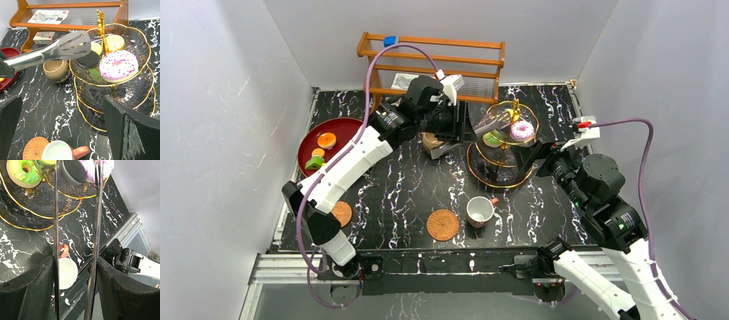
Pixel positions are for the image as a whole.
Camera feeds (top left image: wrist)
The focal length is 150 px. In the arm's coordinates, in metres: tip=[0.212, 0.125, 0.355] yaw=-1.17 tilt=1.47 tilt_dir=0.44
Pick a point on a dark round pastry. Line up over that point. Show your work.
Dark round pastry: at (88, 60)
Going straight down, the gripper lands at: (106, 149)
Error right in the picture ≈ 0.018 m, ignoring height (the point only appears left of the landing spot because of the viewpoint)
Error up in the picture ≈ 0.128 m
Picture right, in the arm's axes = (cos(yaw), sin(yaw)) = (cos(-1.17), sin(-1.17)) = (0.390, -0.921)
Picture up, in the arm's axes = (-sin(yaw), cos(yaw)) = (0.921, 0.390)
Move = error right × picture right + error up × picture up = 0.018 × (0.390, -0.921) + 0.128 × (0.921, 0.390) = (0.125, 0.033) m
New position = tip + move = (0.212, 0.125) + (0.125, 0.033) = (0.337, 0.158) m
Length of the move = √(0.125² + 0.033²) = 0.129 m
Lined up to begin with (within 0.02 m)? 0.129 ≥ 0.02, so no
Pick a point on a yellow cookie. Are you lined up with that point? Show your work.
Yellow cookie: at (114, 41)
Going straight down, the gripper lands at: (106, 149)
Error right in the picture ≈ 0.076 m
Error up in the picture ≈ 0.173 m
Picture right, in the arm's axes = (cos(yaw), sin(yaw)) = (cos(-1.17), sin(-1.17)) = (0.390, -0.921)
Picture up, in the arm's axes = (-sin(yaw), cos(yaw)) = (0.921, 0.390)
Move = error right × picture right + error up × picture up = 0.076 × (0.390, -0.921) + 0.173 × (0.921, 0.390) = (0.189, -0.003) m
New position = tip + move = (0.212, 0.125) + (0.189, -0.003) = (0.401, 0.122) m
Length of the move = √(0.189² + (-0.003)²) = 0.189 m
Lined up (within 0.02 m)? 0.189 ≥ 0.02, so no
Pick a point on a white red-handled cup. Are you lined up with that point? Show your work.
White red-handled cup: at (63, 151)
Going straight down, the gripper lands at: (106, 149)
Error right in the picture ≈ -0.094 m
Error up in the picture ≈ -0.014 m
Picture right, in the arm's axes = (cos(yaw), sin(yaw)) = (cos(-1.17), sin(-1.17)) = (0.390, -0.921)
Picture up, in the arm's axes = (-sin(yaw), cos(yaw)) = (0.921, 0.390)
Move = error right × picture right + error up × picture up = -0.094 × (0.390, -0.921) + (-0.014) × (0.921, 0.390) = (-0.050, 0.081) m
New position = tip + move = (0.212, 0.125) + (-0.050, 0.081) = (0.162, 0.206) m
Length of the move = √((-0.050)² + 0.081²) = 0.095 m
Lined up (within 0.02 m)? 0.095 ≥ 0.02, so no
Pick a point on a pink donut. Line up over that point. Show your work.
Pink donut: at (118, 65)
Going straight down, the gripper lands at: (106, 149)
Error right in the picture ≈ 0.069 m
Error up in the picture ≈ 0.090 m
Picture right, in the arm's axes = (cos(yaw), sin(yaw)) = (cos(-1.17), sin(-1.17)) = (0.390, -0.921)
Picture up, in the arm's axes = (-sin(yaw), cos(yaw)) = (0.921, 0.390)
Move = error right × picture right + error up × picture up = 0.069 × (0.390, -0.921) + 0.090 × (0.921, 0.390) = (0.110, -0.028) m
New position = tip + move = (0.212, 0.125) + (0.110, -0.028) = (0.322, 0.097) m
Length of the move = √(0.110² + (-0.028)²) = 0.114 m
Lined up to begin with (within 0.02 m)? 0.114 ≥ 0.02, so no
